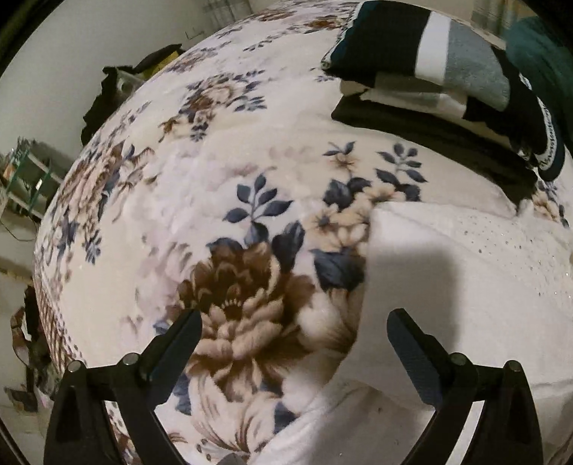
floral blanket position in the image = (224, 168)
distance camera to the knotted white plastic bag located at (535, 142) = no knotted white plastic bag in this image
